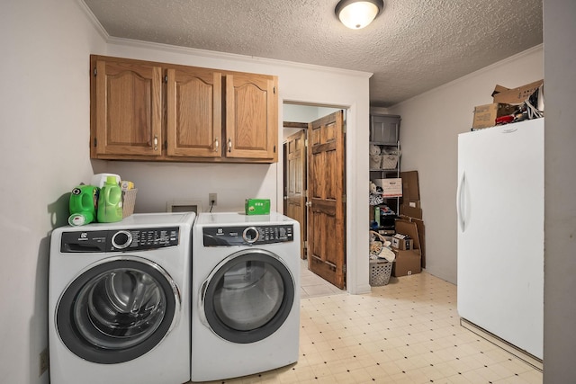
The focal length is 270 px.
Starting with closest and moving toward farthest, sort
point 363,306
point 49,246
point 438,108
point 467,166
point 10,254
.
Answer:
point 10,254 → point 49,246 → point 467,166 → point 363,306 → point 438,108

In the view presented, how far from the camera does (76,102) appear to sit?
1.79 metres

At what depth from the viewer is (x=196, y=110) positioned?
220 cm

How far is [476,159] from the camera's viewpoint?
81.7 inches

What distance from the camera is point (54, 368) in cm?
141

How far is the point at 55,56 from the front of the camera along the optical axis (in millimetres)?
1551

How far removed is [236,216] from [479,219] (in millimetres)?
1848

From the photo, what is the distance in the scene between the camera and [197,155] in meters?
2.20

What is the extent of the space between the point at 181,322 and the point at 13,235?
2.95 ft

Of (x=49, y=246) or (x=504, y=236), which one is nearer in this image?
(x=49, y=246)

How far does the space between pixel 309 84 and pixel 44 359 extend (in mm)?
2881

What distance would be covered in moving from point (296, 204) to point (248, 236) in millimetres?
2790

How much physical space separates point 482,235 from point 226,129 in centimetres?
216

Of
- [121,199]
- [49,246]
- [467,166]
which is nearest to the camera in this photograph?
[49,246]

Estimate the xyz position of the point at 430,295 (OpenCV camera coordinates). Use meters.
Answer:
(1.53, 1.11, 2.91)

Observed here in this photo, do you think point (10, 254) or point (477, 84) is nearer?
point (10, 254)

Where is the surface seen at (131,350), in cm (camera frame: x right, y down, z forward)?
(-85, 86, 147)

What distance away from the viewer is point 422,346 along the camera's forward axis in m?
1.99

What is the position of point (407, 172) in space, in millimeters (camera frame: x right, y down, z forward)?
(1757, -292, 4000)

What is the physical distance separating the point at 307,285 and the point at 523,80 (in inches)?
119

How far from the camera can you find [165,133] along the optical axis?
2145 millimetres

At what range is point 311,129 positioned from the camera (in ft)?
12.3
